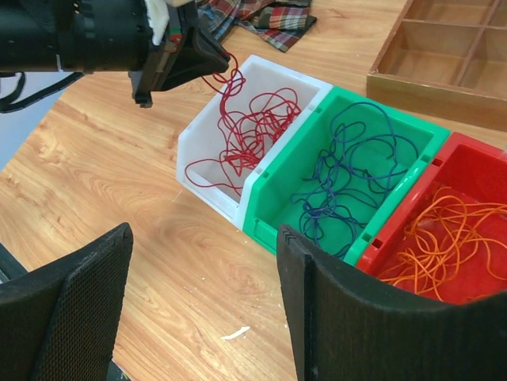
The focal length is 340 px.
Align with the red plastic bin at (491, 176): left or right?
right

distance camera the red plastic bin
293 millimetres

